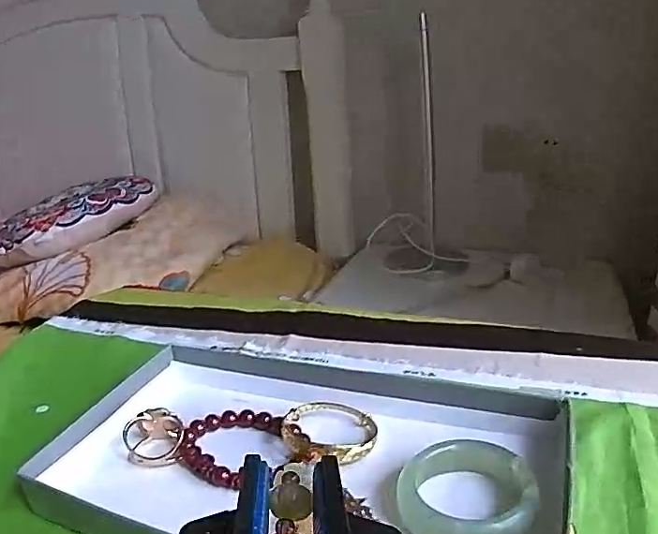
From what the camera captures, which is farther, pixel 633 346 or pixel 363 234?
pixel 363 234

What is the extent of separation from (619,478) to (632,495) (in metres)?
0.016

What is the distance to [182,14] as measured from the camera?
1.149 m

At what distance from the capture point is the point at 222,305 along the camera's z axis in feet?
1.891

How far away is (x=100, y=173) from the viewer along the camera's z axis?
1.355 m

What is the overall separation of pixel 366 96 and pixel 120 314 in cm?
72.6

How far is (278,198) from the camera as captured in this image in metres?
1.223

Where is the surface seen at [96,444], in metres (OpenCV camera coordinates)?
(-0.154, 0.115, 0.346)

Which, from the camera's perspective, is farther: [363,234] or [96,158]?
[96,158]

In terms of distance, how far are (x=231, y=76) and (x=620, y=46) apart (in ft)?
2.556

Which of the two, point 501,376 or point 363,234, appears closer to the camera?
point 501,376

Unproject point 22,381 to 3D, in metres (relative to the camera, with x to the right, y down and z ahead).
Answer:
(-0.263, 0.094, 0.440)

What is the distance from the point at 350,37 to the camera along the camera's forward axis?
1.082 metres

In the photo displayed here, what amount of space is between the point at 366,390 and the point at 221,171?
94.7 centimetres

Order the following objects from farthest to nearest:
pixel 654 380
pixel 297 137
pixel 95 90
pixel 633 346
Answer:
1. pixel 95 90
2. pixel 297 137
3. pixel 633 346
4. pixel 654 380

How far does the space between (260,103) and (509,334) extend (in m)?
0.839

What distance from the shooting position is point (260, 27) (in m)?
1.131

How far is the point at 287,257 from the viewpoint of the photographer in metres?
1.141

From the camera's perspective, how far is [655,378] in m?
0.404

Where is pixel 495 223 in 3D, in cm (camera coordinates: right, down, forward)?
(32.9, -9.0, 111.1)

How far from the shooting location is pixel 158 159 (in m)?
1.286

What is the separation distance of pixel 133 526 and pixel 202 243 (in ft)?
2.936

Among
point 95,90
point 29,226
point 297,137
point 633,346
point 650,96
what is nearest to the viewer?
point 633,346
